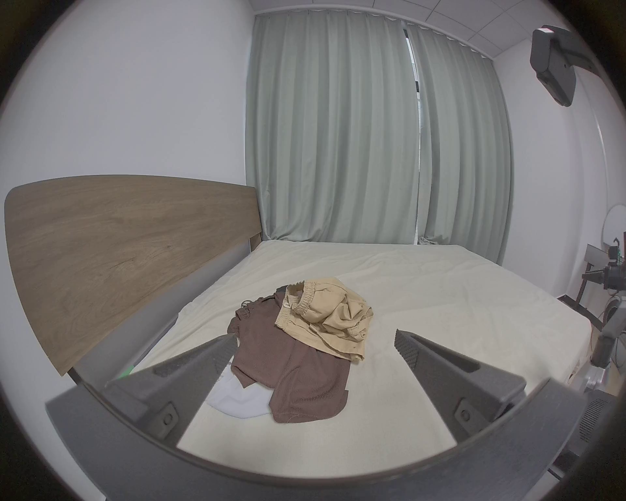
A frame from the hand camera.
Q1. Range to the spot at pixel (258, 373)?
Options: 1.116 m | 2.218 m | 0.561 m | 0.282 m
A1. 0.282 m

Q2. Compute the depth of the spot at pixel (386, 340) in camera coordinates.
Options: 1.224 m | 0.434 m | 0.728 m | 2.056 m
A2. 0.434 m

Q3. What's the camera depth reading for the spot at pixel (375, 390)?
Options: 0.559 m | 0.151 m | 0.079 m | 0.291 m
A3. 0.291 m

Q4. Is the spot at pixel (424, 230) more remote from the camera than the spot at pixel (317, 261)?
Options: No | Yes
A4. Yes

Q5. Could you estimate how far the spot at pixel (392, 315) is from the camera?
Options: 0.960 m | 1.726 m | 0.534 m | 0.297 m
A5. 0.534 m

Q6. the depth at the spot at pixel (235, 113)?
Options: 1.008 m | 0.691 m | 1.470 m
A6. 1.008 m

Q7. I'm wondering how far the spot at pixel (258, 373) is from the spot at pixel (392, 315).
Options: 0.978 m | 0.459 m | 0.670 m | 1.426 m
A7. 0.459 m

